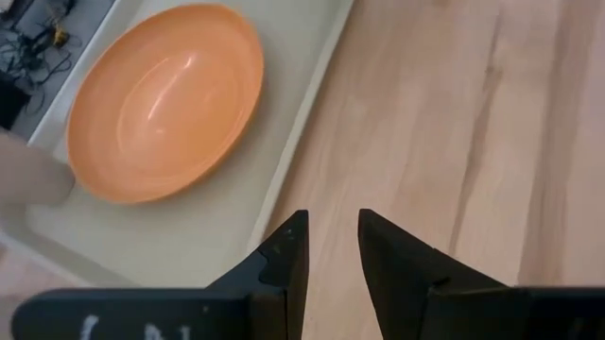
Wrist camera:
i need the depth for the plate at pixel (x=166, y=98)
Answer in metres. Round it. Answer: Close to 0.37 m.
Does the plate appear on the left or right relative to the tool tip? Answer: Left, I think.
